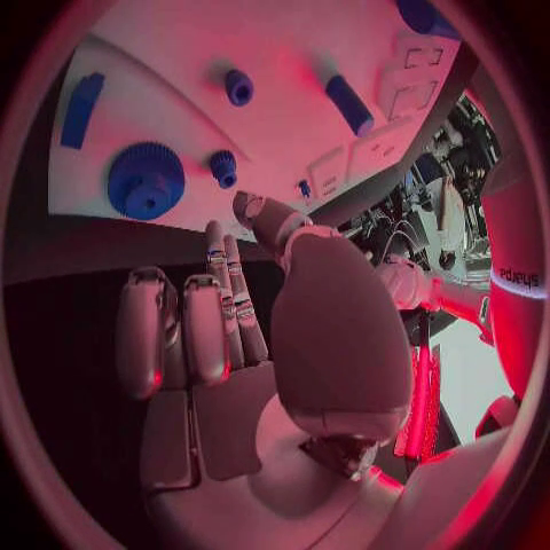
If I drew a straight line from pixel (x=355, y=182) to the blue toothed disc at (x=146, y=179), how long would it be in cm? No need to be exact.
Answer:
34 centimeters
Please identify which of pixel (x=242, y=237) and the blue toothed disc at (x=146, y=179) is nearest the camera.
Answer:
The blue toothed disc at (x=146, y=179)
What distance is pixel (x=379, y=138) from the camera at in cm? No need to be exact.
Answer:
15 centimeters
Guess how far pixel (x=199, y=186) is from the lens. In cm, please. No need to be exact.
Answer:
13 centimeters
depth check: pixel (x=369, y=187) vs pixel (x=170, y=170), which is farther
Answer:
Pixel (x=369, y=187)
